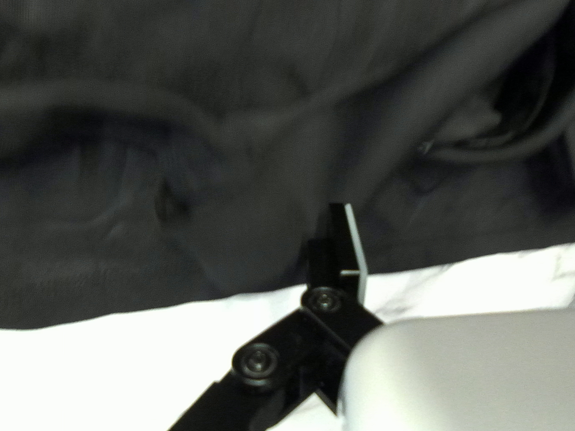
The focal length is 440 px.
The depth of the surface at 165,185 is 185 millimetres.
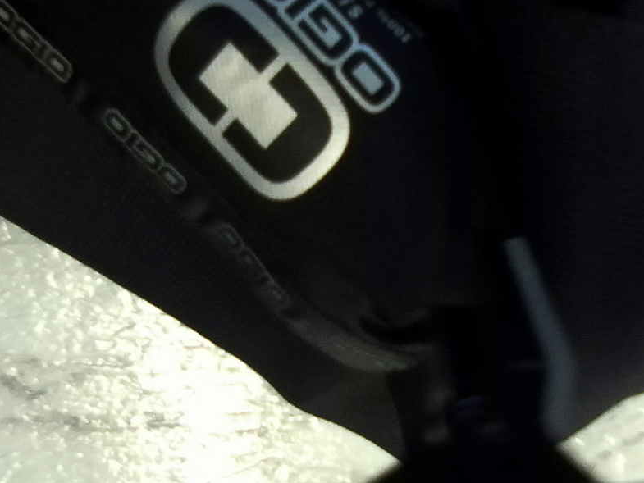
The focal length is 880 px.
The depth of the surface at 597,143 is 143 millimetres.
